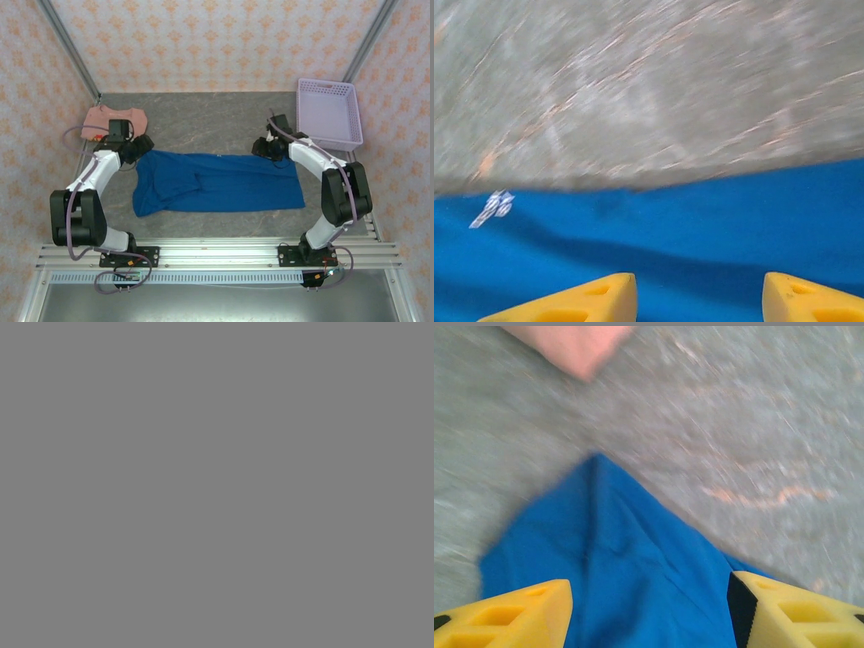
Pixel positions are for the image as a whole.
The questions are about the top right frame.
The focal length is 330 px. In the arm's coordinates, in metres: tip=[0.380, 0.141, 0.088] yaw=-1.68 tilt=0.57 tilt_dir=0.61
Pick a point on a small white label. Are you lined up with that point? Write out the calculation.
Small white label: pixel (493, 207)
Spot straight below the gripper: (753, 235)
Error right in the image ≈ -0.163 m
Error up in the image ≈ 0.004 m
Image right, in the arm's axes = (cos(yaw), sin(yaw)) = (cos(-1.68), sin(-1.68)) = (-0.109, -0.994)
Image up, in the arm's axes = (-sin(yaw), cos(yaw)) = (0.994, -0.109)
Move = error right · image right + error up · image up = -0.163 · (-0.109, -0.994) + 0.004 · (0.994, -0.109) = (0.022, 0.162) m
Target = tip + move = (0.380, 0.141) + (0.022, 0.162) = (0.402, 0.303) m
Length of the move = √(0.022² + 0.162²) = 0.163 m
Lined up (within 0.02 m)? 0.163 ≥ 0.02, so no
